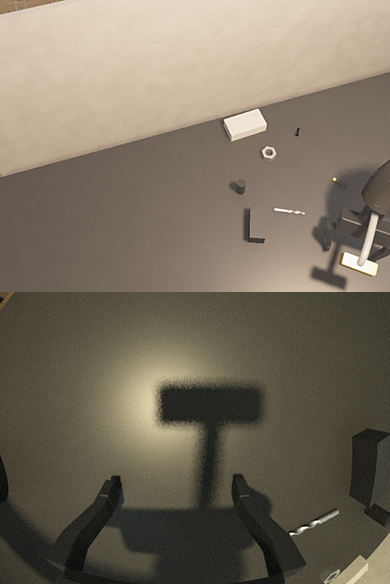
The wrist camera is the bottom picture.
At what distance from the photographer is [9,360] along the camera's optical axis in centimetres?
10.4

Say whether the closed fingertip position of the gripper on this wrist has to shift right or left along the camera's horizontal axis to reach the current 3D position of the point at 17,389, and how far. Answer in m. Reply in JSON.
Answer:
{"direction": "left", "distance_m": 0.158}

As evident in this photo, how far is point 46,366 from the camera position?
0.367 ft

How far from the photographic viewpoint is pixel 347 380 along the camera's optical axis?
0.131 meters

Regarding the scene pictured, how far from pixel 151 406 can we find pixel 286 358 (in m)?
0.113

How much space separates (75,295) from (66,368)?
0.074 m

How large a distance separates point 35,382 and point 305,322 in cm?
25.1

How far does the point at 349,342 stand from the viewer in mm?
124

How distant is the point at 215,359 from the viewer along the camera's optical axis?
0.402 ft

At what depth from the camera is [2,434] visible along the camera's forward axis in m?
0.117

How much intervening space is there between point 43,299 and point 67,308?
4.6 centimetres

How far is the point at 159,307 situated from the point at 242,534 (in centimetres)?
20.9

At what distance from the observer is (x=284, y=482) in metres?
0.144

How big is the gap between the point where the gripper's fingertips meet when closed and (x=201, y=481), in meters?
0.024

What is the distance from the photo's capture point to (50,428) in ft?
0.400

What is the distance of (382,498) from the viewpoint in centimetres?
17.0

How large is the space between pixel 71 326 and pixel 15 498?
200 mm

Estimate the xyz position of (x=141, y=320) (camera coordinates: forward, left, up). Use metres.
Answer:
(0.113, 0.040, 0.089)

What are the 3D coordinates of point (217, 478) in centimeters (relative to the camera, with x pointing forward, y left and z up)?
(13.9, -1.8, -3.2)

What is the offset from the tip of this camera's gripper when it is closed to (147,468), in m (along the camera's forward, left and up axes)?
(0.005, 0.021, 0.015)

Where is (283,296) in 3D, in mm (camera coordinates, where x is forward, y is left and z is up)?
(114, -80, 128)
